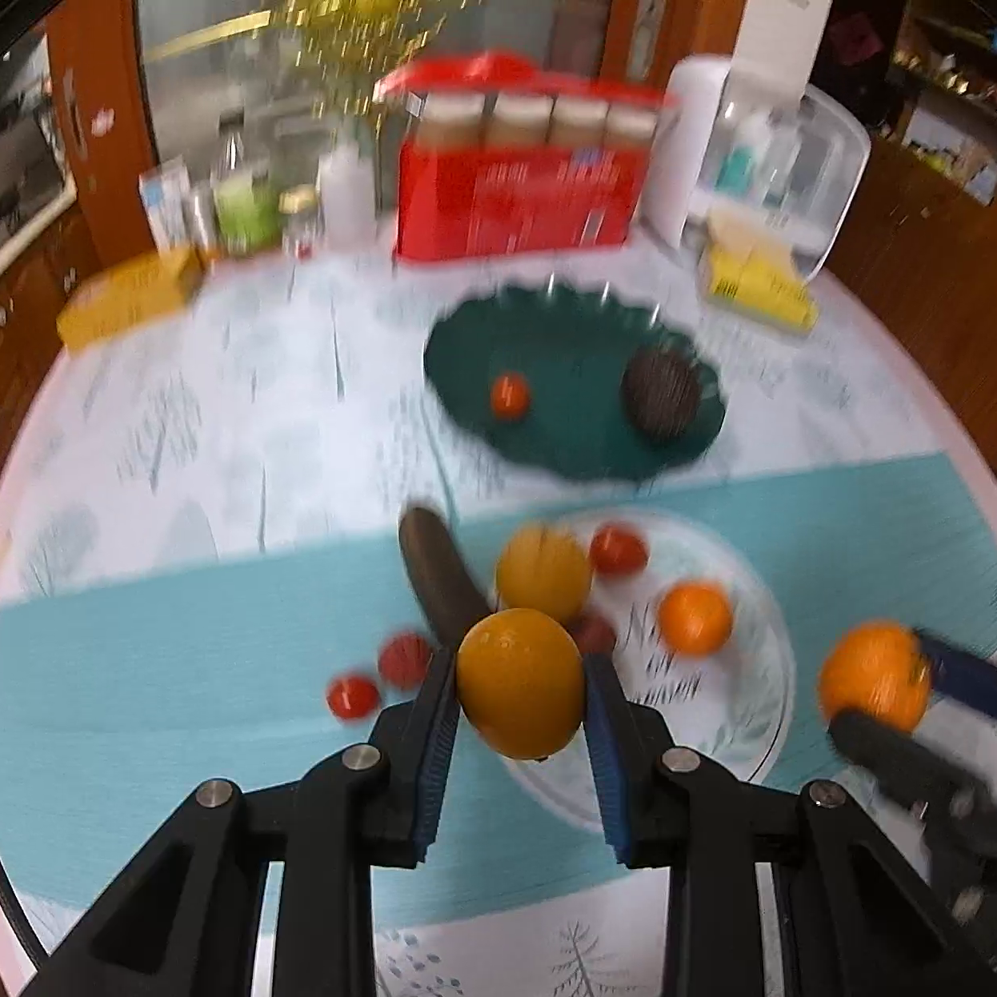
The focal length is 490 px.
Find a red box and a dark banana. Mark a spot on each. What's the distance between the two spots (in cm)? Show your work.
Red box: at (515, 200), depth ≈ 41.3 cm
Dark banana: at (439, 579), depth ≈ 25.5 cm
Offset in the image plane ≈ 36.9 cm
Depth offset = 41.3 - 25.5 = 15.8 cm
Distance = sqrt(offset in the image plane^2 + depth offset^2) = sqrt(36.9^2 + 15.8^2) = 40.1 cm
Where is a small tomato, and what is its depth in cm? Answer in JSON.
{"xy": [508, 393], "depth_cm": 33.7}
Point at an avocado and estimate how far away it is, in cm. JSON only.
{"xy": [664, 393], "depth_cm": 31.9}
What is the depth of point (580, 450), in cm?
34.2
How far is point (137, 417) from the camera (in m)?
0.336
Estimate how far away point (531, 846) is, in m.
0.218
